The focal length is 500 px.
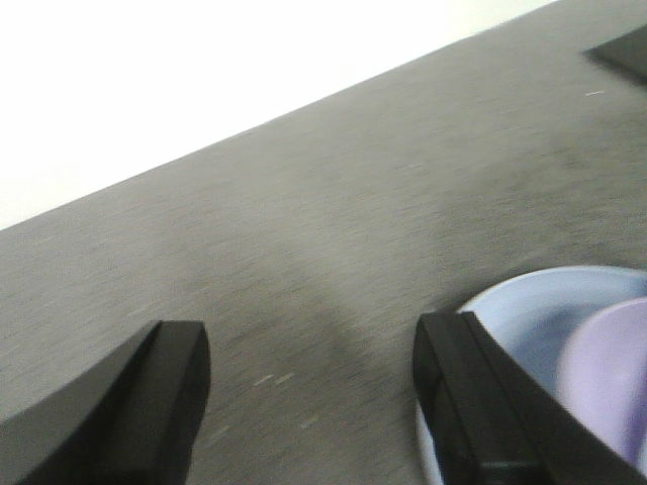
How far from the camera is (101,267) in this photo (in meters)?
0.418

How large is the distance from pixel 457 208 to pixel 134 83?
0.296 meters

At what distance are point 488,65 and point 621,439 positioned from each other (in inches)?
15.62

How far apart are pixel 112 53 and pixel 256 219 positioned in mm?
179

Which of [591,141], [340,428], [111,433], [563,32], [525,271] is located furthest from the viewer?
[563,32]

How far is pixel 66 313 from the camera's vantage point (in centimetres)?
39.1

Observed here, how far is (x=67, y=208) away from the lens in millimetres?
471

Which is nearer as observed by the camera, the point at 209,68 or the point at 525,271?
the point at 525,271

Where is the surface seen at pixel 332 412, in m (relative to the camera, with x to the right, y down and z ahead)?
(0.012, 0.119, 0.314)

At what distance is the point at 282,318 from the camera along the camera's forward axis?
0.365 metres

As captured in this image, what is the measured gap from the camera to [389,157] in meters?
0.466

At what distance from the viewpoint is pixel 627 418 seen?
28.3 cm

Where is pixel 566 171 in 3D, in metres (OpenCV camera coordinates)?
(0.215, -0.043, 0.428)

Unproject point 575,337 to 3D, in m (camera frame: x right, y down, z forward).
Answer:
(0.144, 0.064, 0.277)

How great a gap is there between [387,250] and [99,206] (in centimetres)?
27.1

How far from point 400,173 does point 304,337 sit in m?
0.181

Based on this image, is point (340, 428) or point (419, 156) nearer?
point (340, 428)

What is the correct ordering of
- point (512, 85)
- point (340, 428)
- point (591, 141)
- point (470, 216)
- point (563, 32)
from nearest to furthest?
point (340, 428), point (470, 216), point (591, 141), point (512, 85), point (563, 32)

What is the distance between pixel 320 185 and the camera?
1.484 ft

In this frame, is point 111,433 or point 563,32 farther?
point 563,32

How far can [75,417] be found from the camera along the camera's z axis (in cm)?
7.3

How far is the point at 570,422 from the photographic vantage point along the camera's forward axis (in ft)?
0.252

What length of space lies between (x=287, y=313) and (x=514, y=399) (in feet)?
0.954
